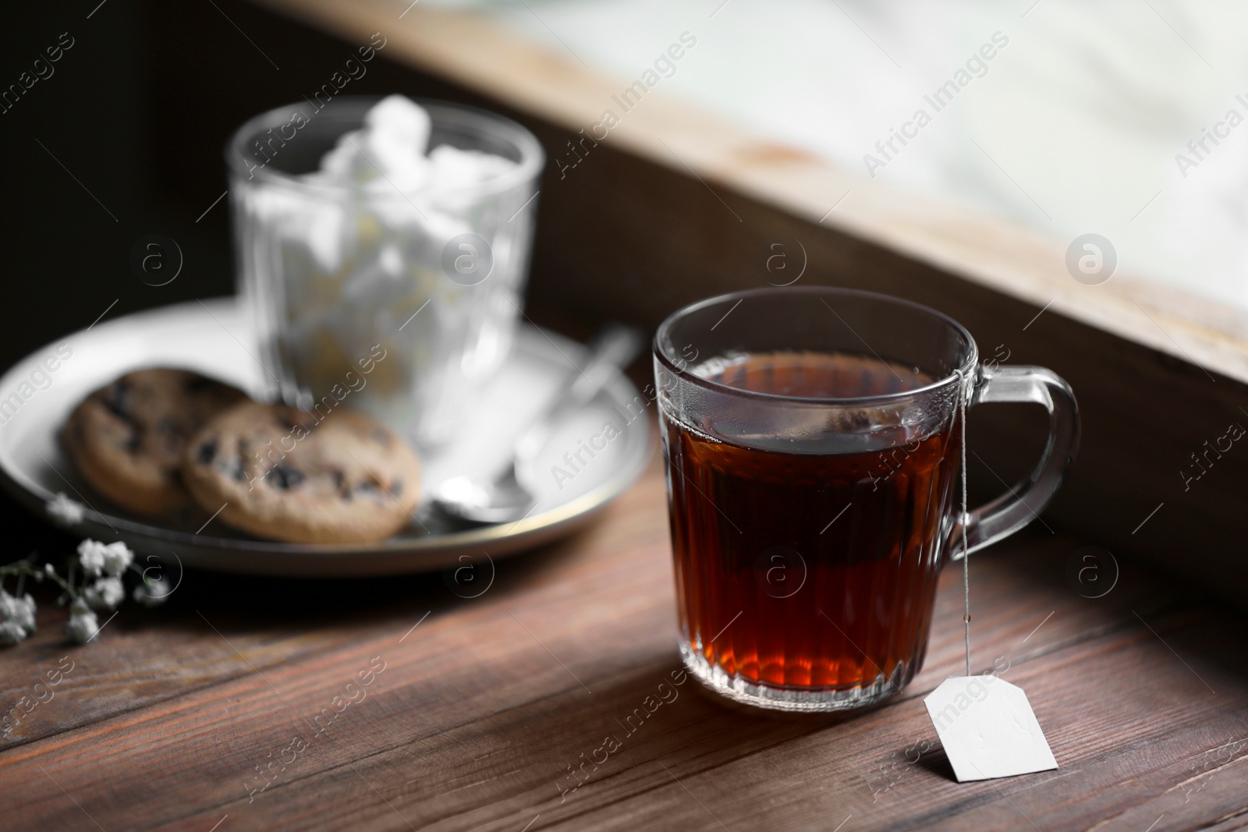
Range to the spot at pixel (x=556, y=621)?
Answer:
~44.5 centimeters
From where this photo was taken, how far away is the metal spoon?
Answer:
~52.5 centimeters
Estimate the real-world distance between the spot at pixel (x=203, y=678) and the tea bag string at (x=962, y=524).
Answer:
~18.4 centimeters
